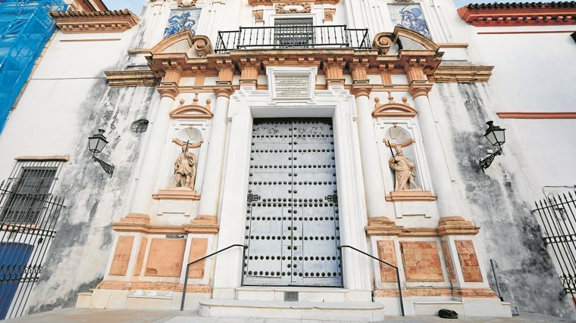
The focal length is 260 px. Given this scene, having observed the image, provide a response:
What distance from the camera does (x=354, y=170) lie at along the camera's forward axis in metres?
5.31

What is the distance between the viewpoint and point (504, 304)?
166 inches

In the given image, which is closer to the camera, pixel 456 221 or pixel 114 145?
pixel 456 221

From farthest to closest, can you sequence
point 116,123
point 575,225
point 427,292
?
1. point 116,123
2. point 575,225
3. point 427,292

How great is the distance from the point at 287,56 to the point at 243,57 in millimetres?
1042

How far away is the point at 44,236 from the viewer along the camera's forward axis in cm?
539

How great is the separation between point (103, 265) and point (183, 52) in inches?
193

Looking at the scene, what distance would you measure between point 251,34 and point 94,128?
4668mm

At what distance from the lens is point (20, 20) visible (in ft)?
25.2

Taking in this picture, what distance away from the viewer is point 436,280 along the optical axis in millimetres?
4516

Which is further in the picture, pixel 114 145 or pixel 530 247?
pixel 114 145

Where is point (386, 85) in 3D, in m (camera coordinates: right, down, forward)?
(2.31, -1.80, 6.23)

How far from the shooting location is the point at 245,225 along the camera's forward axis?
5.32 metres

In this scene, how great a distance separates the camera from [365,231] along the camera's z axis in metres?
4.84

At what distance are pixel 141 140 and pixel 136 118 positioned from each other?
2.29 feet

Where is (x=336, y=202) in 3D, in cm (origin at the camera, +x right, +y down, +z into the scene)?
(99, 84, 543)

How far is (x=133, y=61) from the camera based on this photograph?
7.62 metres

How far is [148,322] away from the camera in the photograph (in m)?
3.29

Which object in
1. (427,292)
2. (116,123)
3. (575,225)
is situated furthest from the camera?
(116,123)

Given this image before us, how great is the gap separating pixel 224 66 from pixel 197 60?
27.0 inches

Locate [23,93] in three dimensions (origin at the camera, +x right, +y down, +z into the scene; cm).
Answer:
(-733, -189, 735)

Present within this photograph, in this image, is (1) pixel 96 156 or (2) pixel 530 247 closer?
(2) pixel 530 247

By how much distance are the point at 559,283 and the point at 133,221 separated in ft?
25.5
